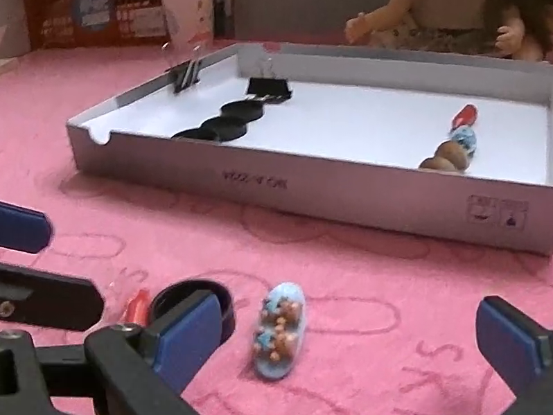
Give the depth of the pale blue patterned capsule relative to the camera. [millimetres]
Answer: 174 mm
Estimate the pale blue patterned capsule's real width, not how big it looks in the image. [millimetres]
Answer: 17 mm
